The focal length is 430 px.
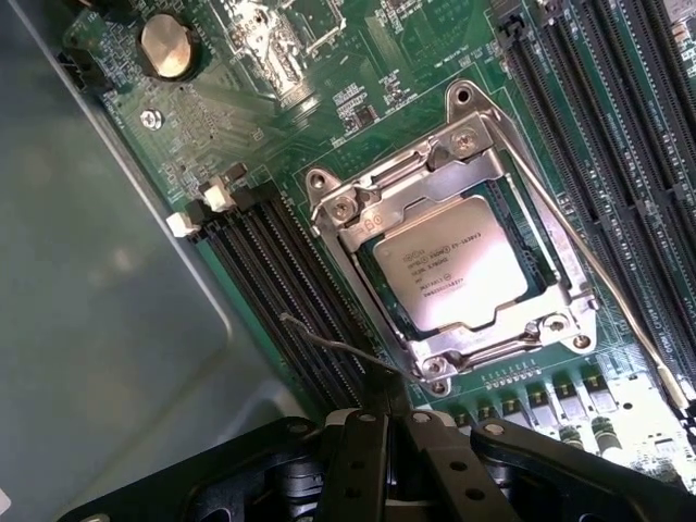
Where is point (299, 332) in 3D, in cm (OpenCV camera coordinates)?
(-2.0, 2.7, 17.7)

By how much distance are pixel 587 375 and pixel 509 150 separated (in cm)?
8.9

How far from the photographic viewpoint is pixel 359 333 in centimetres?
17.1

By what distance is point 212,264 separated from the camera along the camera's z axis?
177 mm

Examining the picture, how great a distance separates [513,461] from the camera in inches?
3.66

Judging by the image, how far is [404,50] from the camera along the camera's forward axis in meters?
0.132

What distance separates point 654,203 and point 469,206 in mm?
54

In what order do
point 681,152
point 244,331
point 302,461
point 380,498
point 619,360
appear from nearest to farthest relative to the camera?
point 380,498 < point 302,461 < point 681,152 < point 619,360 < point 244,331

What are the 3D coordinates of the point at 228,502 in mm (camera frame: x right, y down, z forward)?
(-24, 48, 86)

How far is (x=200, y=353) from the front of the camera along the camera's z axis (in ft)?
0.531

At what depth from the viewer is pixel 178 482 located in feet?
0.267

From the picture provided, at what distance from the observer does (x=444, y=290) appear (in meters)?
0.148

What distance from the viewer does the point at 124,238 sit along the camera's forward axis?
153mm

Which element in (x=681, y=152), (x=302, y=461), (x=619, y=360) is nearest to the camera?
(x=302, y=461)

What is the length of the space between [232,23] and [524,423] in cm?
17.9

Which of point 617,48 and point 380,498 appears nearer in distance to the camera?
point 380,498

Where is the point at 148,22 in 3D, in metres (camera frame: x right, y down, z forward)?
(-0.068, -0.083, 0.144)

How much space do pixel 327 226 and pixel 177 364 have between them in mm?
73

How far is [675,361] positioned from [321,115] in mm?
144

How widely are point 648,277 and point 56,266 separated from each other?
0.183 metres

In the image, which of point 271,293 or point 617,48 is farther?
point 271,293

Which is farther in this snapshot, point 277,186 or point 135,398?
point 277,186

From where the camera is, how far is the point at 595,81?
11.9 centimetres
